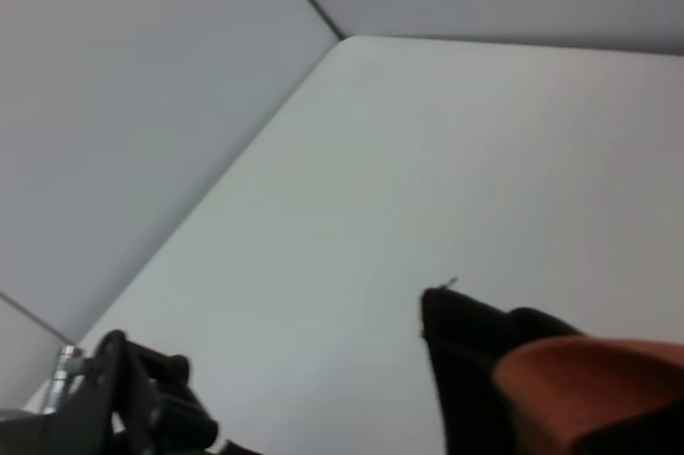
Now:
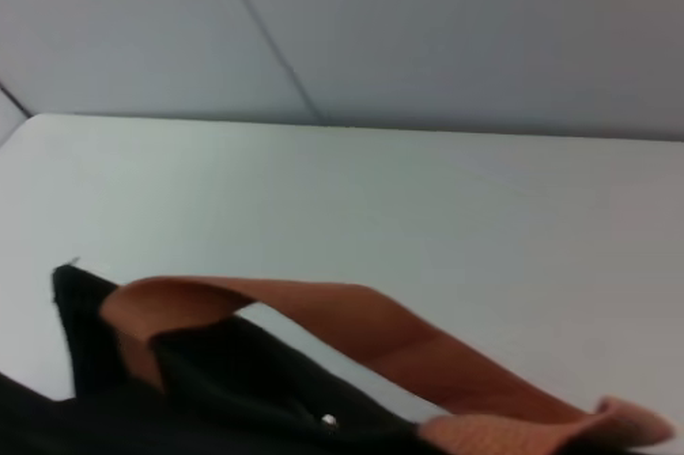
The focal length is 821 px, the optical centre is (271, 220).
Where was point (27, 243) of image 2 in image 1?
[338, 180]
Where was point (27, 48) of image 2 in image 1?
out of view
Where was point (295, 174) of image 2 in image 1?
out of view
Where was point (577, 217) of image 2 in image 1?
out of view
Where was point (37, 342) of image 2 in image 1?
[347, 294]
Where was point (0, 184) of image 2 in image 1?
[310, 111]
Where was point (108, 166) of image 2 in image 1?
[430, 98]
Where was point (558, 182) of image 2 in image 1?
out of view
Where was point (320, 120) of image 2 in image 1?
out of view
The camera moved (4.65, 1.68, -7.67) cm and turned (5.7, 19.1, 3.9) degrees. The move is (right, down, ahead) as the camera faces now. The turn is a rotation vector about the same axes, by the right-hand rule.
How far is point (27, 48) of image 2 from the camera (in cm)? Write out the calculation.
In image 1: out of view, so can't triangulate
Depth ≈ 78.5 cm
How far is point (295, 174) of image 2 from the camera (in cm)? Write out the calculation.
In image 1: out of view, so can't triangulate
Depth ≈ 59.7 cm
